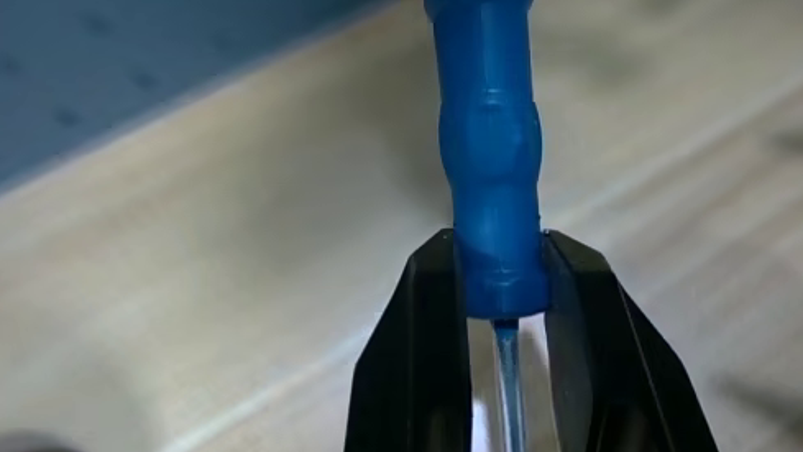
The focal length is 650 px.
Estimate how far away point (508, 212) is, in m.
0.129
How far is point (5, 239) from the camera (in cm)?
19.7
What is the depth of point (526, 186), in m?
0.131
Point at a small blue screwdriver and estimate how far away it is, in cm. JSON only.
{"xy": [485, 86], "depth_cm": 12.8}
